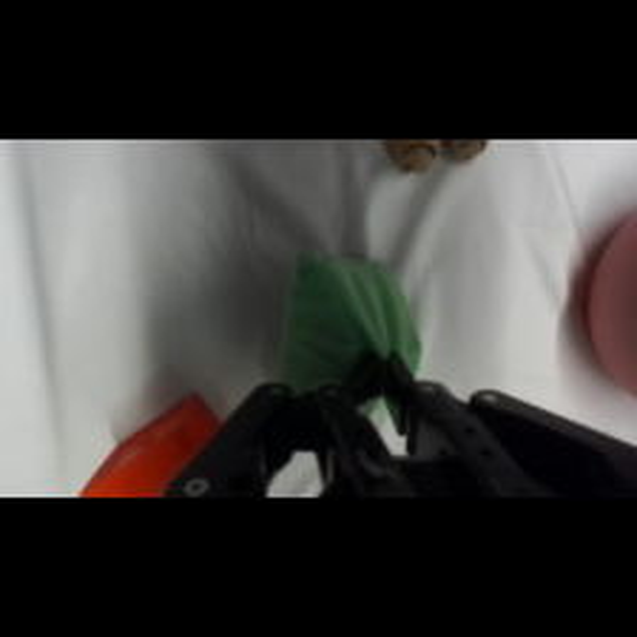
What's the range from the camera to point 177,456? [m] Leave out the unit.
0.164
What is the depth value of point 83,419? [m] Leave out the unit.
0.192
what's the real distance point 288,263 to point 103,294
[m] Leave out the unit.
0.103
